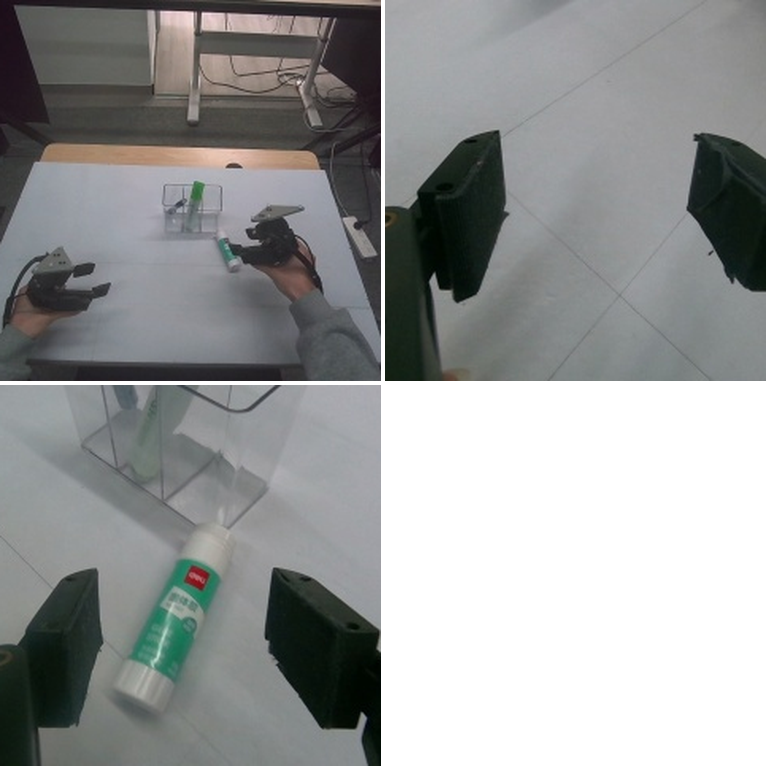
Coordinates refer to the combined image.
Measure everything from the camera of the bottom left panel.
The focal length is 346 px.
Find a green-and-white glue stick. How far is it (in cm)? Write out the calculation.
Position in the image: (175, 615)
Endpoints: (157, 603), (199, 624)
Size in the image = √((199 − 157)² + (624 − 603)²) = 47 px
Physical size ≈ 2.2 cm
Depth = focal length × physical size / size in the image = 346 × 2.2 / 47 = 16.2 cm
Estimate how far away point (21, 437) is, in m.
0.256
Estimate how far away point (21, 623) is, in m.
0.186
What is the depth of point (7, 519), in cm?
22.1
